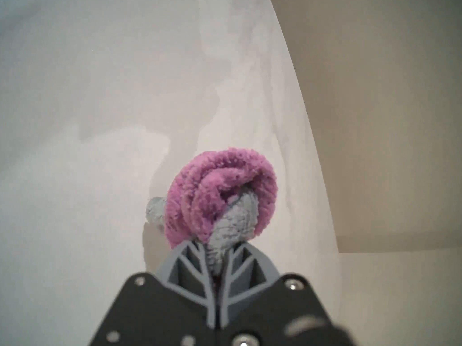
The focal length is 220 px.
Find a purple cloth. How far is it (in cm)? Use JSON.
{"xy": [200, 191], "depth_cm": 10.1}
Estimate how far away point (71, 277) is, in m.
0.134
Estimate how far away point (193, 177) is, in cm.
10.6
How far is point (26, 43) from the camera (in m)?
0.123
